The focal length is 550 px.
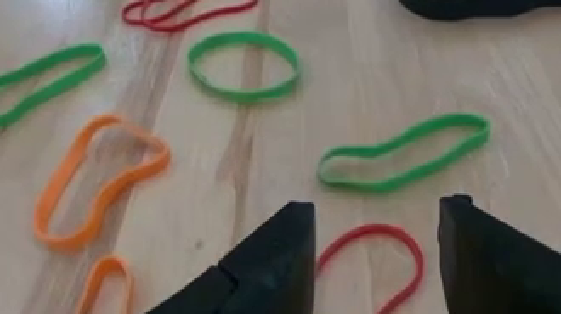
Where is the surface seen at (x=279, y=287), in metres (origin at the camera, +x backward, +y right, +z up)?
(-0.071, 0.000, -0.016)

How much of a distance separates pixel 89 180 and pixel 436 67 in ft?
0.565

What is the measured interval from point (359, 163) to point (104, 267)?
0.107 meters

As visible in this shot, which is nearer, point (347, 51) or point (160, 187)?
point (160, 187)

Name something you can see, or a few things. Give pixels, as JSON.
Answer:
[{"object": "red band", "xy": [361, 289]}]

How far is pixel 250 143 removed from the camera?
0.811ft

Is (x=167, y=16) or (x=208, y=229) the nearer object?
(x=208, y=229)

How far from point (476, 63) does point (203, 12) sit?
0.537ft

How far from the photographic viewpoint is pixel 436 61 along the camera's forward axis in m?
0.277

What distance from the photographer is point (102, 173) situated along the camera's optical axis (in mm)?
243

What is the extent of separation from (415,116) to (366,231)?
0.228ft

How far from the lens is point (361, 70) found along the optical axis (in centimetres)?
27.7

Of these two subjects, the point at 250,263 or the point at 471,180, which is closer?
the point at 250,263

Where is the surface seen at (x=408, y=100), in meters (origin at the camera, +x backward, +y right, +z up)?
(-0.257, 0.061, 0.027)

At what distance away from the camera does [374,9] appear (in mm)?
317

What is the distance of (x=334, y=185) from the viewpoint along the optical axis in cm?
22.5

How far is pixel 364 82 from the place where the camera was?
27.0 cm

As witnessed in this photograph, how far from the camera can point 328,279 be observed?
0.642ft
